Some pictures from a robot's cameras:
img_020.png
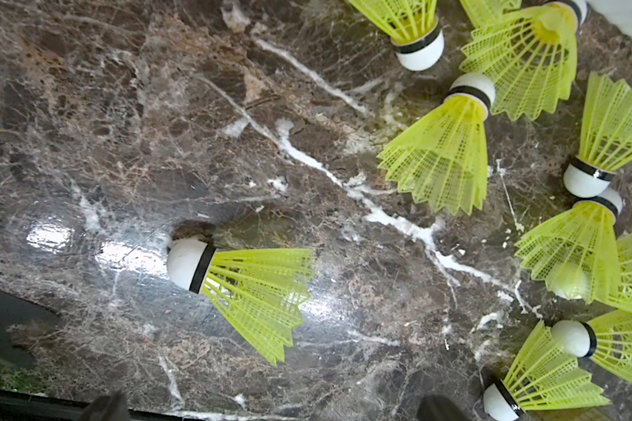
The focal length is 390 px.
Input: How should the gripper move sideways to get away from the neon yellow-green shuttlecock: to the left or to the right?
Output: Left.
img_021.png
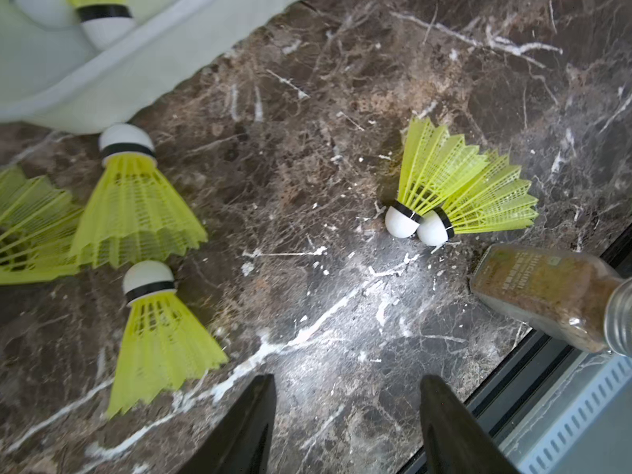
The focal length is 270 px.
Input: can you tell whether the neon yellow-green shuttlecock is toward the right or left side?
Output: Left.
